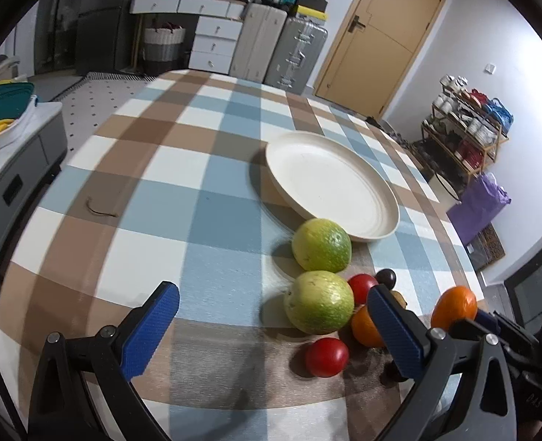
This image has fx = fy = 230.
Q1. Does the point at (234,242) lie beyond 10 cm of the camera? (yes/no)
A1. Yes.

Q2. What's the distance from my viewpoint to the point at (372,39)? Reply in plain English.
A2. The depth of the point at (372,39) is 161.1 cm.

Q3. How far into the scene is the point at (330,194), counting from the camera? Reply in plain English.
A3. Seen from the camera, the point at (330,194) lies at a depth of 28.1 cm.

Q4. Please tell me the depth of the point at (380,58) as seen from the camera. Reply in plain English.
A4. Measured from the camera, the point at (380,58) is 177.7 cm away.

